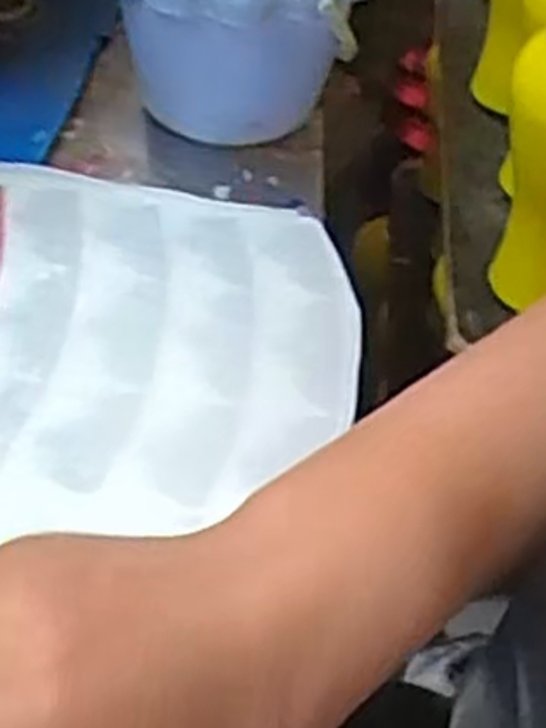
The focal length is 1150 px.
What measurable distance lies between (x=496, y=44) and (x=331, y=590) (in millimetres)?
678

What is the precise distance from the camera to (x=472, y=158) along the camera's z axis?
83.5cm

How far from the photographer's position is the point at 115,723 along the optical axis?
237 millimetres

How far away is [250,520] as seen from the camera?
0.306 meters

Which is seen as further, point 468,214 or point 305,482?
point 468,214

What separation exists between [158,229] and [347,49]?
0.155 metres

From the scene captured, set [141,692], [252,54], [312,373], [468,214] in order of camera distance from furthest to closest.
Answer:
[468,214], [252,54], [312,373], [141,692]

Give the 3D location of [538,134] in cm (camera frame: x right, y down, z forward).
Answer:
(14.1, -12.2, 61.8)

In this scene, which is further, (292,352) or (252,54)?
(252,54)

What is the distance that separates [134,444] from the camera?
1.632 ft

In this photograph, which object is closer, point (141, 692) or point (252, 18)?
point (141, 692)

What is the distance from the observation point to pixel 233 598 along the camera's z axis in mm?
269

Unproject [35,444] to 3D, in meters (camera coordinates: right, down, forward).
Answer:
(-0.101, 0.034, 0.488)

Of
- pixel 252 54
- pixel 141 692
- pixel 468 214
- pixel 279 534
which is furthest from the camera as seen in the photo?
pixel 468 214

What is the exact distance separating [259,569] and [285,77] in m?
0.418

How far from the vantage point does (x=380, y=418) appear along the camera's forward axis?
0.348 metres

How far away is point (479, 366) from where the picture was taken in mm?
373

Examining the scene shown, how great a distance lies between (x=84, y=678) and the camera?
0.769ft

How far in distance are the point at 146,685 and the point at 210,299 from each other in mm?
348

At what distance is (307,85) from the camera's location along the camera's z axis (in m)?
0.657

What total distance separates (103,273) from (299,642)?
33.8cm

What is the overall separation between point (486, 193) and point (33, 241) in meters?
0.354

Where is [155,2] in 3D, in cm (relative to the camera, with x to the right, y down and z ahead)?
(-6.1, -18.8, 59.7)
